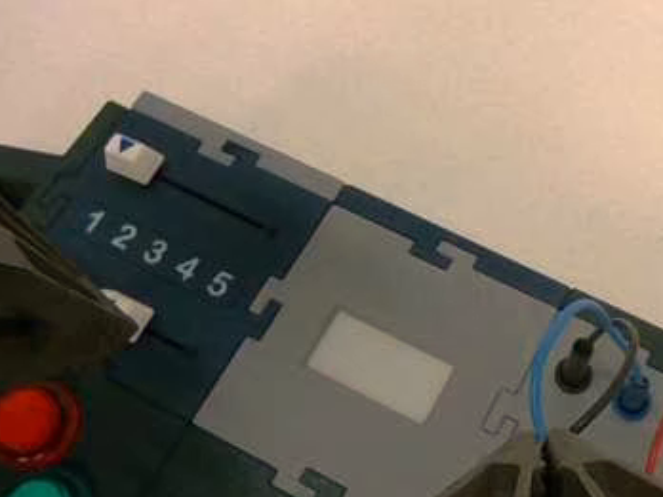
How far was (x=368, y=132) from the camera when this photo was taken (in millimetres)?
441

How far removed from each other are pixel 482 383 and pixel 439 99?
20.3 cm

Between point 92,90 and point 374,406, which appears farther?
point 92,90

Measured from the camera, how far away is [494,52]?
1.476 feet

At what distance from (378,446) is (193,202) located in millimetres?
123

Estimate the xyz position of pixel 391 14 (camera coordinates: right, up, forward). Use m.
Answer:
(0.036, 0.132, 0.472)

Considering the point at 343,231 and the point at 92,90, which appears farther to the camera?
the point at 92,90

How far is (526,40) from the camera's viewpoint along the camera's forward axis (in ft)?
1.475

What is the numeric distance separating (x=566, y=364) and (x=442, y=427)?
0.162 feet

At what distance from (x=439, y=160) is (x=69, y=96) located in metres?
0.206

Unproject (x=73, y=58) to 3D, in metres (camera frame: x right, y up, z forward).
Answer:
(-0.138, 0.104, 0.495)

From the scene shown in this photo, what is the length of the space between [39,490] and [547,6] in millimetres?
352

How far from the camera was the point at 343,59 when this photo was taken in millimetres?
464

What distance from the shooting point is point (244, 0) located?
0.494 metres

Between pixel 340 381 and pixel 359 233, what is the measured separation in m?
0.060

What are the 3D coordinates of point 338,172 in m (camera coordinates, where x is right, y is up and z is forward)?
(0.006, 0.039, 0.433)

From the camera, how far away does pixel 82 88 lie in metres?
0.485

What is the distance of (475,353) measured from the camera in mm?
290

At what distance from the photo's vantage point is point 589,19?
448 millimetres

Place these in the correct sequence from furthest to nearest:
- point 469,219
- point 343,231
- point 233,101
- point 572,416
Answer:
point 233,101
point 469,219
point 343,231
point 572,416

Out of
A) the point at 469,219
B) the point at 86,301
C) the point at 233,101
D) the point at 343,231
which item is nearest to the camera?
the point at 86,301

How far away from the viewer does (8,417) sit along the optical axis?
301mm

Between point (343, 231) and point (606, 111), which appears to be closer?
point (343, 231)
